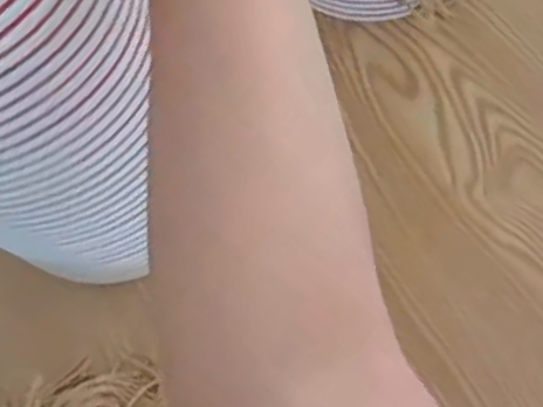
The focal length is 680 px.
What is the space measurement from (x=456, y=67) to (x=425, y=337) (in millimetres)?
206

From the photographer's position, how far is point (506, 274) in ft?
1.401

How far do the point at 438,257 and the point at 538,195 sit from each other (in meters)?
0.084

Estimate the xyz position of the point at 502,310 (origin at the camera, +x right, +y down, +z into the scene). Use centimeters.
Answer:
(14.9, 7.0, 42.0)

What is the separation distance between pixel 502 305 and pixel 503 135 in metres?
0.127

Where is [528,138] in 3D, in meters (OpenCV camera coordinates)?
(0.183, -0.047, 0.460)

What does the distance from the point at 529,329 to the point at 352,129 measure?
188mm

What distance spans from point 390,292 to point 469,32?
21.4 cm

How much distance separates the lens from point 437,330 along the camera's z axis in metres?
0.426

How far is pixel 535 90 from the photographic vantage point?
1.548ft

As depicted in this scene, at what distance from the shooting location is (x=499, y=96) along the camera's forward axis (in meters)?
0.477

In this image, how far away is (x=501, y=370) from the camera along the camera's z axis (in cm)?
40.8

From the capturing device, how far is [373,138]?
1.598 feet

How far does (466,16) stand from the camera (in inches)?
20.00

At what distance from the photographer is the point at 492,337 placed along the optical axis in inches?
16.39

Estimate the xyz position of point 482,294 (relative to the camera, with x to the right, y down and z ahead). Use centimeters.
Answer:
(13.8, 6.0, 42.7)

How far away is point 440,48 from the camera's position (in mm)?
503
